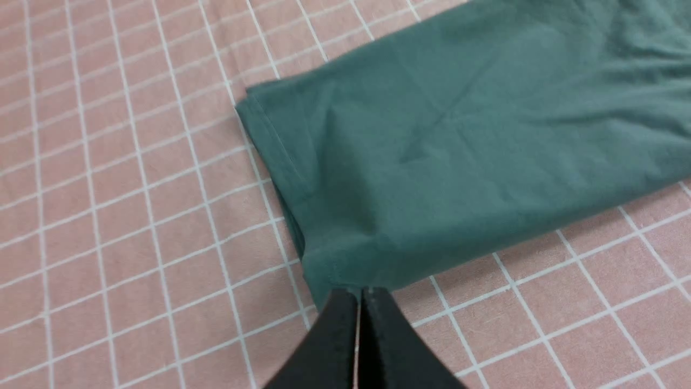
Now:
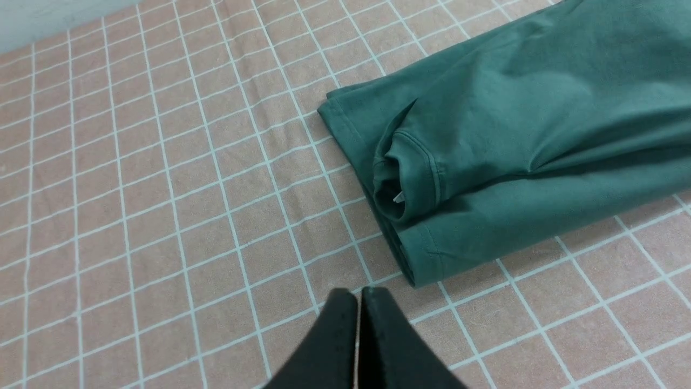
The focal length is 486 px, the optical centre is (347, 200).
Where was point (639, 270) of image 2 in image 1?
[650, 275]
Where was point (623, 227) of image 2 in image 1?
[632, 226]
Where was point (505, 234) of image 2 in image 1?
[509, 238]
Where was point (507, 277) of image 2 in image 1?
[508, 281]
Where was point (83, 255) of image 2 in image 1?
[50, 249]
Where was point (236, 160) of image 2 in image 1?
[214, 144]
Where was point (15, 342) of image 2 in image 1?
out of view
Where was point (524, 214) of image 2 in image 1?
[531, 216]
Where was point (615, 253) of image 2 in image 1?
[624, 255]
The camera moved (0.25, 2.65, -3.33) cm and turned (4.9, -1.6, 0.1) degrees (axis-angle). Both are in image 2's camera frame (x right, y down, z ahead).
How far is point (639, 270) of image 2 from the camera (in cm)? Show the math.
In image 1: (650, 275)
Lens distortion: small
With the camera's turn undone = (650, 275) rotated by (-4.9, 1.6, -0.1) degrees = (675, 319)
Shift in y = 319 - 270 = 49 px
Pixels from centre = 319 - 200 = 119 px
Depth = (focal length * move down - pixels from centre * move ahead) / shift = (486 * 2.65 - 119 * (-3.33)) / 49 = (1287.9 - (-396.27)) / 49 = 1684.17 / 49 = 34.4 cm
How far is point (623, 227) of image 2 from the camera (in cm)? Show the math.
In image 1: (632, 226)
Lens distortion: small
With the camera's turn undone = (632, 226) rotated by (-4.9, 1.6, -0.1) degrees = (653, 268)
Shift in y = 268 - 227 = 41 px
Pixels from centre = 268 - 200 = 68 px
Depth = (focal length * move down - pixels from centre * move ahead) / shift = (486 * 2.65 - 68 * (-3.33)) / 41 = (1287.9 - (-226.44)) / 41 = 1514.34 / 41 = 36.9 cm
